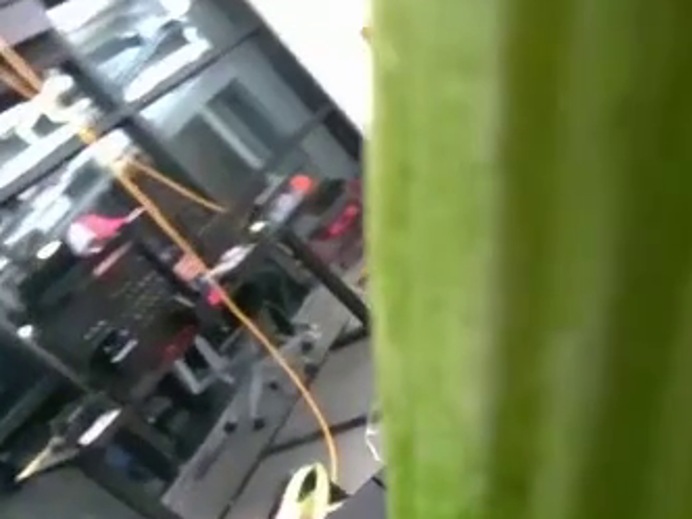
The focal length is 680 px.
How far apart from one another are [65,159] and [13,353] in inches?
44.81

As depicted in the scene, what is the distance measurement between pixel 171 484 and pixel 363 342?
3.934ft

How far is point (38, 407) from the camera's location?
3497 mm

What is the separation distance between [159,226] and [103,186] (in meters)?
1.652

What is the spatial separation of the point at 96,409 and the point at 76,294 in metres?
0.411

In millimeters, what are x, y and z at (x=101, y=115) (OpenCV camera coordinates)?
(-1403, -838, 4361)

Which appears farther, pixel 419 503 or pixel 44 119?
pixel 44 119

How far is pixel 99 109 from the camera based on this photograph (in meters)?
4.363

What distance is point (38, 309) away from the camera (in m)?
2.261

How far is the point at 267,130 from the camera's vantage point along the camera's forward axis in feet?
16.845

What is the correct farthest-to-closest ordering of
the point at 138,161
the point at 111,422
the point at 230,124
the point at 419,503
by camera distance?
1. the point at 230,124
2. the point at 138,161
3. the point at 111,422
4. the point at 419,503

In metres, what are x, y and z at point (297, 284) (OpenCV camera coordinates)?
(-0.297, 0.170, 4.592)

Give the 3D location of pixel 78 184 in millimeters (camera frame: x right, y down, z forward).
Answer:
(-1431, -402, 4059)

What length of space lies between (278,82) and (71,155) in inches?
69.37

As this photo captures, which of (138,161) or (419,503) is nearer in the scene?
(419,503)

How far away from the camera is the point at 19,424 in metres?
3.420

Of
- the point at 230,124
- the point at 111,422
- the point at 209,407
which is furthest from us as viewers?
the point at 230,124

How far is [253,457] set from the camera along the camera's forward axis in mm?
3381

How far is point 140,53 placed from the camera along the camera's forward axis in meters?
4.701

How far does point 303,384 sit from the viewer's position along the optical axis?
12.085ft

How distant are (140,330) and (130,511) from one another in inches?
61.02

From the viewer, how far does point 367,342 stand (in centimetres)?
351.2

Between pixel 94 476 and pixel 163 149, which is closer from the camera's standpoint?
pixel 94 476
